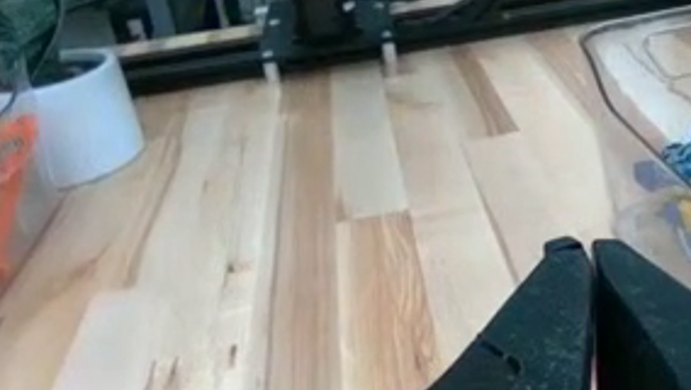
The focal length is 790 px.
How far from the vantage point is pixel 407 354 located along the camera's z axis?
36.6cm

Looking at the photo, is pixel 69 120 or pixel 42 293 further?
pixel 69 120

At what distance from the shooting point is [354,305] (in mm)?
410

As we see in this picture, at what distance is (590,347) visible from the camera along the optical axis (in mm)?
76

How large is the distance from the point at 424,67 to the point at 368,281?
338 mm

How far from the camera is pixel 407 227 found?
1.531 feet

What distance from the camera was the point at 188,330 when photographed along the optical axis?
1.385 ft

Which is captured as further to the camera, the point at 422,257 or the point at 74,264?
the point at 74,264

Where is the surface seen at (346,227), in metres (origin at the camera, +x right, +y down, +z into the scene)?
(0.003, 0.019, 0.481)

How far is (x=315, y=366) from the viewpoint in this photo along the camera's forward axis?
0.37 meters

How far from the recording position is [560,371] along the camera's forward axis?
2.62 inches

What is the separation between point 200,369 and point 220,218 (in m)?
0.15

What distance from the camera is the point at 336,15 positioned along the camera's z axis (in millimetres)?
736

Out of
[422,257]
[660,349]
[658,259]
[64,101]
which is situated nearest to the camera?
[660,349]

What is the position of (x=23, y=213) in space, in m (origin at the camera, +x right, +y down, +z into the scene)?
(-0.197, 0.010, 0.547)

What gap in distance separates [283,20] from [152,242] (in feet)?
1.16

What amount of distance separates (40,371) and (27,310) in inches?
2.39

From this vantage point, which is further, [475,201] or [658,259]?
[475,201]

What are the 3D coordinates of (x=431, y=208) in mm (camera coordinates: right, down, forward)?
(54, 8, 482)

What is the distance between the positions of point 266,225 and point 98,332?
11.3 centimetres

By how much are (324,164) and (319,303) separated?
170mm

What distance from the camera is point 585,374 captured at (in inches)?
2.66

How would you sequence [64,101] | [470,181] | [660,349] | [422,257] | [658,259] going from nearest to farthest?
[660,349], [658,259], [422,257], [470,181], [64,101]
